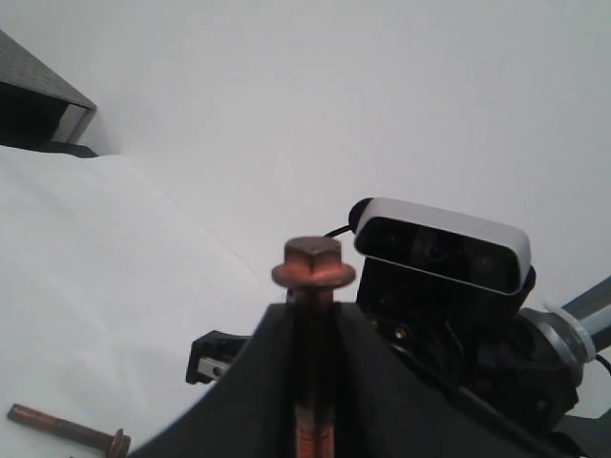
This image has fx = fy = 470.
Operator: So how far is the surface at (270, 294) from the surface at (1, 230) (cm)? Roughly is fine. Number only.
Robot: 39
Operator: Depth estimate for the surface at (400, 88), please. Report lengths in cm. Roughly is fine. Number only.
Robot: 71
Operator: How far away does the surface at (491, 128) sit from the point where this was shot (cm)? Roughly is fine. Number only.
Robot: 69
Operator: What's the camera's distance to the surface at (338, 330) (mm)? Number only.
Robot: 100
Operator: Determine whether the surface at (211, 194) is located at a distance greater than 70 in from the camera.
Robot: Nope.
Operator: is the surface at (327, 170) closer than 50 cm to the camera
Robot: Nope.
